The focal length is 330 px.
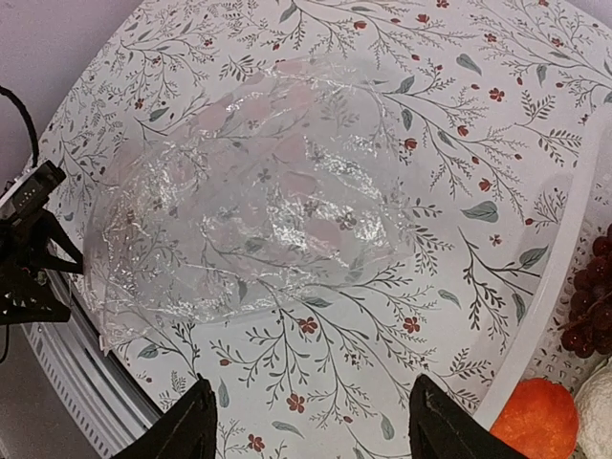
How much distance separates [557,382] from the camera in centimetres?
20.5

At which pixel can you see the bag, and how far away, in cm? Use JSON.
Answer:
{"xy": [249, 211], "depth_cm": 31.0}

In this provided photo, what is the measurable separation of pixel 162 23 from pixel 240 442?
0.588 m

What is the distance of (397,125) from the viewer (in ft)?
0.948

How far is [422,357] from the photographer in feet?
0.803

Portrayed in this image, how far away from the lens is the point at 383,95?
0.980 feet

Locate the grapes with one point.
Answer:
(592, 305)

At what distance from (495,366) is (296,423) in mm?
181

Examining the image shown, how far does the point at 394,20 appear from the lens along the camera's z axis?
31.4cm

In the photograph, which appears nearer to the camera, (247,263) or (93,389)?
(247,263)

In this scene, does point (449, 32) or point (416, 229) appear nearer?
point (416, 229)

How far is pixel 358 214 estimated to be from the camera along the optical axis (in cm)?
28.3

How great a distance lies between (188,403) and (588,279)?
27.8 centimetres

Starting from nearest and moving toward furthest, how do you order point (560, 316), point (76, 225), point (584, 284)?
point (584, 284) → point (560, 316) → point (76, 225)

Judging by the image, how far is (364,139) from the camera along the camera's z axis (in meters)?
0.295

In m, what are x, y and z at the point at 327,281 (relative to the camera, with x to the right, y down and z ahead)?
(0.017, 0.046, 0.278)

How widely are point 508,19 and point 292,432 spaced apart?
0.500 metres

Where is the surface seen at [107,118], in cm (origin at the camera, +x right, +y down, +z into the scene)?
(-29.7, -16.3, 40.3)

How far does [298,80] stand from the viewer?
0.326m
